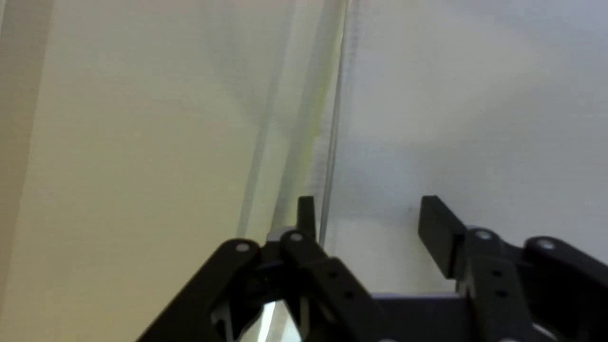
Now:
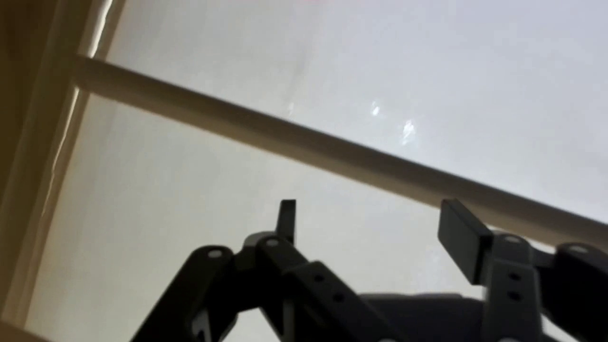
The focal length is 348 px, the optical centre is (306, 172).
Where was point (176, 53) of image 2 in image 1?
out of view
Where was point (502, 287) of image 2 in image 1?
on the gripper
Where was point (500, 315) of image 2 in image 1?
on the gripper
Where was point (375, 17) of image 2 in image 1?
out of view
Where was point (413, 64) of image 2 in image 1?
out of view
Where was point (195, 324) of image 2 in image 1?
on the gripper
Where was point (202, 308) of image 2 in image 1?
on the gripper
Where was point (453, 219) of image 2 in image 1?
on the gripper
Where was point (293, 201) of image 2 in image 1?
on the gripper
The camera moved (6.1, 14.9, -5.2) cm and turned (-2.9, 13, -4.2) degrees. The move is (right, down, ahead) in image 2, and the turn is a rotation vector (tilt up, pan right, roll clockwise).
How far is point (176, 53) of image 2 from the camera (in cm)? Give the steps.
Same point in image 1: out of view, so can't triangulate
Depth ≈ 20.6 cm
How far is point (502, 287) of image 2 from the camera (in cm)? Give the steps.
Same point in image 1: it moves with the camera, so can't triangulate
Depth ≈ 8.9 cm
